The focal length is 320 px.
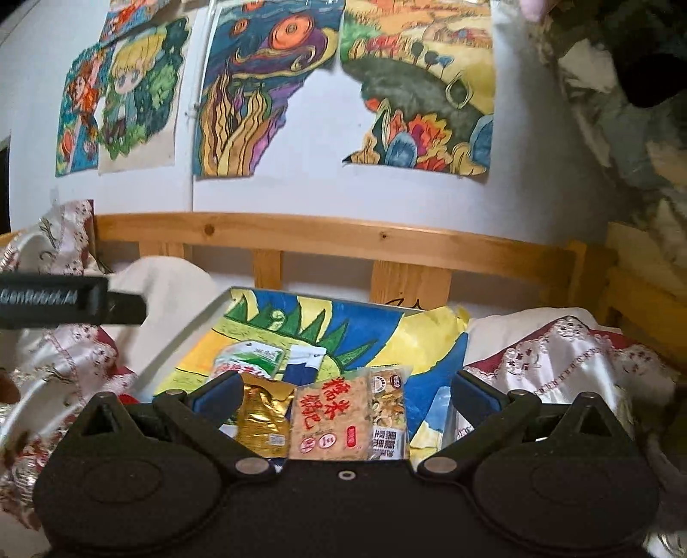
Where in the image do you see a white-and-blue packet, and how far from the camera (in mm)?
(307,363), 372 mm

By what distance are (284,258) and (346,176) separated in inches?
6.55

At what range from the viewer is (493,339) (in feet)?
1.176

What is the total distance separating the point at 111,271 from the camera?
1.789ft

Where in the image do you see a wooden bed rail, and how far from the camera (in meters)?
(344,241), 0.461 meters

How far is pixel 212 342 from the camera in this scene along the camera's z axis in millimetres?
424

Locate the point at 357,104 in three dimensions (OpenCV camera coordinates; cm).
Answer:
(1.5, -31.2, 45.6)

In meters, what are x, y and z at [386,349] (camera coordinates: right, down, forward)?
(0.048, 0.067, 0.395)

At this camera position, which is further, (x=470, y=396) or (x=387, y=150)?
(x=387, y=150)

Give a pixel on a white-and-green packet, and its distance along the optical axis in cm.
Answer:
(249, 359), 37.2 cm

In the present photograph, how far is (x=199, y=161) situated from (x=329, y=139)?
0.825 feet

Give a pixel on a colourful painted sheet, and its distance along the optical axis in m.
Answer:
(335, 322), 0.433 m

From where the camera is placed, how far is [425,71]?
16.25 inches

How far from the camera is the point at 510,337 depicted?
347mm

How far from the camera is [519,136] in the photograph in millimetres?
425

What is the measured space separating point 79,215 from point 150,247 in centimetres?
19.5

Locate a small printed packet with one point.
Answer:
(389, 414)

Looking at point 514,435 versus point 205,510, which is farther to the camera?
point 514,435

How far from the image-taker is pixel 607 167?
31.2 cm

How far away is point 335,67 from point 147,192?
0.449 meters

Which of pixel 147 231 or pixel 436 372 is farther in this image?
pixel 147 231

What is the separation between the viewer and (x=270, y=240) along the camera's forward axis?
1.574 ft

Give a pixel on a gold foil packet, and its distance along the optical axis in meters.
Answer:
(262, 425), 0.284 meters
